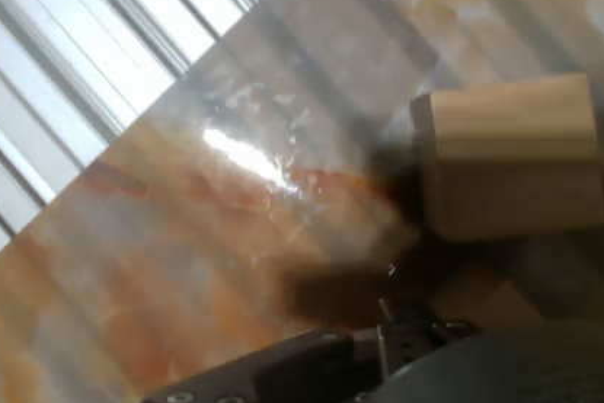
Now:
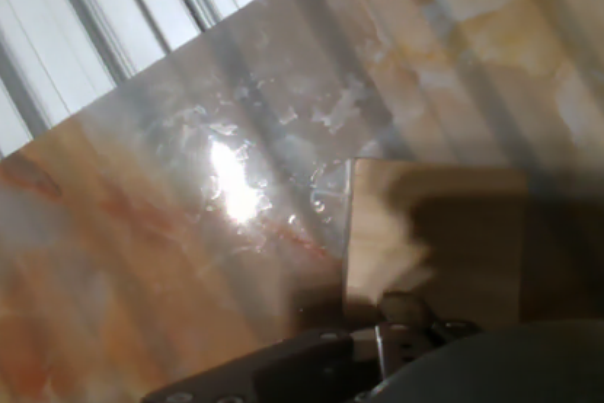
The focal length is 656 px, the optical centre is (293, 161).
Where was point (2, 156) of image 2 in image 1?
[82, 167]
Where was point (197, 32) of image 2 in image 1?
[240, 14]
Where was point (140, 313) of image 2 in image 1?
[243, 284]
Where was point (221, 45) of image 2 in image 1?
[266, 21]
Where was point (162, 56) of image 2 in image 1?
[212, 42]
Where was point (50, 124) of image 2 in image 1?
[121, 128]
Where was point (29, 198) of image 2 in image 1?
[116, 201]
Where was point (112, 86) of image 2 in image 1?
[172, 81]
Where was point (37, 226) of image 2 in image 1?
[129, 225]
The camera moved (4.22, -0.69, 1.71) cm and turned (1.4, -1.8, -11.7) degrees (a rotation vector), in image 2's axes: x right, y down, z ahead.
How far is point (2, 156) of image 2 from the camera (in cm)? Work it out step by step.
Same point in image 1: (82, 167)
Lens distortion: small
With the camera's turn undone = (82, 167) rotated by (-1.4, 1.8, 11.7) degrees = (106, 142)
Parallax in x = 106 - 2 = 104 px
Pixels from centre = 106 - 293 = -187 px
Depth = (focal length · move right - pixels from centre · move ahead) / parallax = (656 · 4.22 - (-187) · 1.71) / 104 = (2768.32 - (-319.77)) / 104 = 3088.09 / 104 = 29.7 cm
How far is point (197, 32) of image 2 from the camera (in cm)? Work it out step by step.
Same point in image 1: (240, 14)
Lens distortion: small
With the camera's turn undone = (240, 14) rotated by (-1.4, 1.8, 11.7) degrees = (290, 25)
Parallax in x = 290 - 197 = 93 px
Pixels from centre = 290 - 293 = -3 px
Depth = (focal length · move right - pixels from centre · move ahead) / parallax = (656 · 4.22 - (-3) · 1.71) / 93 = (2768.32 - (-5.13)) / 93 = 2773.45 / 93 = 29.8 cm
